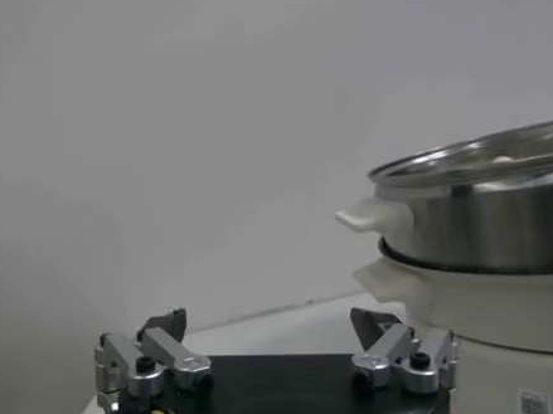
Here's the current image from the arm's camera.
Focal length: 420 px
What is the depth value of pixel (319, 316)?
=> Pixel (319, 316) sits about 65.5cm away.
Find the distance between pixel (418, 191) and the camera.
=> Approximately 30.5cm.
depth of pixel (363, 274)
=> Maybe 37.9cm.
